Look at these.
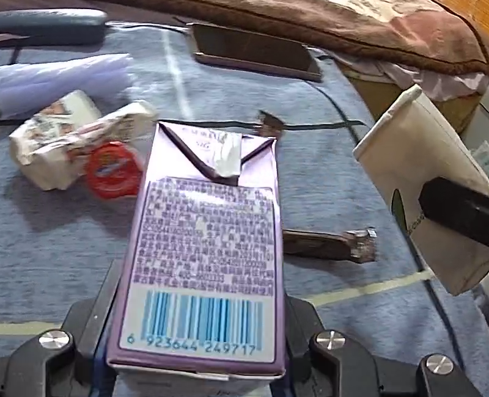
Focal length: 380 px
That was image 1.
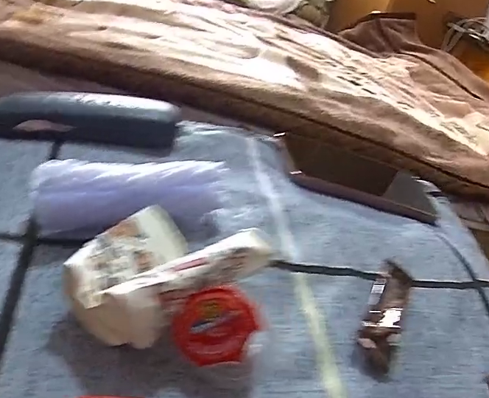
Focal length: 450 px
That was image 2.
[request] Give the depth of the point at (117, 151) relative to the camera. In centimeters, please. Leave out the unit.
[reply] 32.8
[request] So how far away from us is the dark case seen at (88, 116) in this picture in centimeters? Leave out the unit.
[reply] 32.6
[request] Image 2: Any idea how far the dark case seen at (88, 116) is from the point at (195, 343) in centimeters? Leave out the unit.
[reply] 21.2
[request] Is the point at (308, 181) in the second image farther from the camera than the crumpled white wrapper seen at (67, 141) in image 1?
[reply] Yes.
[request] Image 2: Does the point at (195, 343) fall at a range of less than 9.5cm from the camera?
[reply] No.
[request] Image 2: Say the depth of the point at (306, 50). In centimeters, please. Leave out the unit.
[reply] 139.1
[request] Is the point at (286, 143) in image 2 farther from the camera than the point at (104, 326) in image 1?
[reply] Yes.
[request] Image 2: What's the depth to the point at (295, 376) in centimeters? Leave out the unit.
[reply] 20.0
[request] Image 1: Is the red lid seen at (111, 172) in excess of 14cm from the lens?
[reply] Yes.
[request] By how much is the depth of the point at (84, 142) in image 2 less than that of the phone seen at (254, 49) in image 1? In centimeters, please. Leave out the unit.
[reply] 8.6
